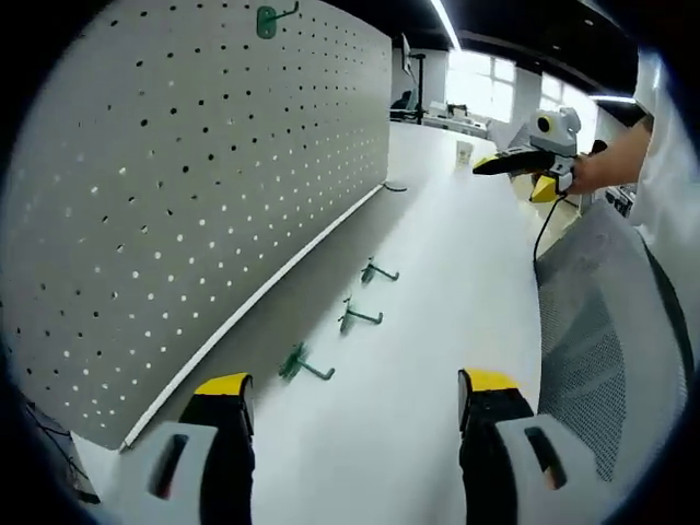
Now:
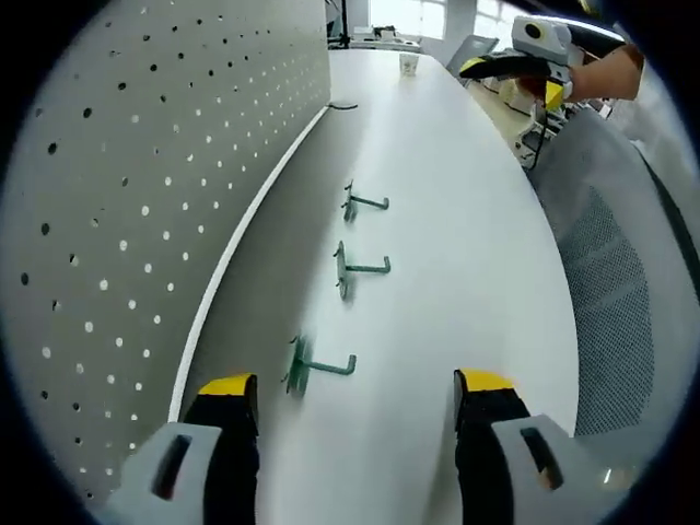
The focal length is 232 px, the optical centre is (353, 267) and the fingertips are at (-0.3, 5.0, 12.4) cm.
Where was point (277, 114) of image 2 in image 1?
[324, 179]
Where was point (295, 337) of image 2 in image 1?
[298, 344]
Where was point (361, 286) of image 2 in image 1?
[356, 327]
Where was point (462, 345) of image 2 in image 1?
[420, 385]
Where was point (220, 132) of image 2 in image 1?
[271, 184]
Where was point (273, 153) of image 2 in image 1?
[315, 213]
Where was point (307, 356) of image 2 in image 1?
[303, 358]
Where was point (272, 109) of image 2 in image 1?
[320, 174]
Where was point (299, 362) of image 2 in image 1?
[295, 360]
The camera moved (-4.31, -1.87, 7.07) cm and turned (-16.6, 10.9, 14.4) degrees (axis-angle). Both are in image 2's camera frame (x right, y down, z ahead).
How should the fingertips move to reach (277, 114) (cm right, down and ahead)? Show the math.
Same point in image 1: (324, 179)
Lens distortion: too large to triangulate
Depth by eye: about 21.8 cm
Right of the camera: about -9.0 cm
Down from the camera: about -18.1 cm
Offset = (right, down, depth) - fingertips = (-9.0, -18.1, 21.8) - (-0.3, 5.0, 12.4) = (-8.7, -23.1, 9.4) cm
If I closed now, would that point be between the fingertips? no
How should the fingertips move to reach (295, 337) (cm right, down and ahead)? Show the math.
Same point in image 1: (298, 344)
Lens distortion: too large to triangulate
Depth by eye: about 15.4 cm
Right of the camera: about -4.1 cm
Down from the camera: about 4.9 cm
Offset = (right, down, depth) - fingertips = (-4.1, 4.9, 15.4) - (-0.3, 5.0, 12.4) = (-3.8, -0.1, 3.0) cm
If I closed now, would that point be between the fingertips? no
